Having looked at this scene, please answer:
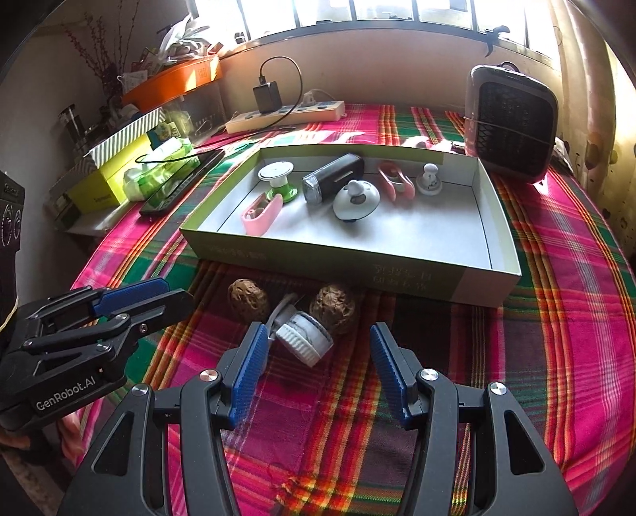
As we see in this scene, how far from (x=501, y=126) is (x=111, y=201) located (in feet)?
2.101

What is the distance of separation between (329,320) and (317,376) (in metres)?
0.034

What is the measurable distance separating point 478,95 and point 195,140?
1.931 ft

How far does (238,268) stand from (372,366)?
0.123m

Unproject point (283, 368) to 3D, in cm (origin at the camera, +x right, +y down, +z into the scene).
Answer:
(-1.9, 5.8, 13.0)

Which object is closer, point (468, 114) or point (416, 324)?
point (416, 324)

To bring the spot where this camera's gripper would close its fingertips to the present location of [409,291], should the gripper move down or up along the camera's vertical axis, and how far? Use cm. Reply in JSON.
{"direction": "up", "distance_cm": 2.1}

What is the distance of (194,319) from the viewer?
161 millimetres

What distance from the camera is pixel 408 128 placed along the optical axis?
33.3 cm

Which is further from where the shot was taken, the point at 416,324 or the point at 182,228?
the point at 182,228

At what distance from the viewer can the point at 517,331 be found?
0.369 ft

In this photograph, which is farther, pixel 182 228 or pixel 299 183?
pixel 299 183

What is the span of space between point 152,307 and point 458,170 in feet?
0.892

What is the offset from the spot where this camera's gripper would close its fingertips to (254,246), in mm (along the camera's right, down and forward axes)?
(-42, -49, 26)

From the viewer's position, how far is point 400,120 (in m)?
0.363

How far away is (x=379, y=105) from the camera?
1.431 ft

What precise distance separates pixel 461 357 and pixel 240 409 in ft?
0.384

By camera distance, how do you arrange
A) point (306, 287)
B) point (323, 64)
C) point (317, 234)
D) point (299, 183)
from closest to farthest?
point (306, 287) → point (317, 234) → point (299, 183) → point (323, 64)

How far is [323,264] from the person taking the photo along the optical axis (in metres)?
0.147

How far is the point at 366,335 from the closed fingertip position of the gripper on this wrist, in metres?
0.029

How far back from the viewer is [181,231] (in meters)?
0.173

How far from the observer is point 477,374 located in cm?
10.5

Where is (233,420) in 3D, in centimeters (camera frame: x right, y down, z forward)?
(-2.6, 4.9, 6.3)

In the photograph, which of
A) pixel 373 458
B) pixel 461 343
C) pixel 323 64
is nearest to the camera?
pixel 373 458

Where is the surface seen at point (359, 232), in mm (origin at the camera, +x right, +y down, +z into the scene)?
(34, -27, 188)

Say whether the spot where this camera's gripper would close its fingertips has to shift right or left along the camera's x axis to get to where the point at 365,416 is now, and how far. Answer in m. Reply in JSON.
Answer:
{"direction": "right", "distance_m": 0.023}

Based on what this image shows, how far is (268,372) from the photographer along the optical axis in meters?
0.129
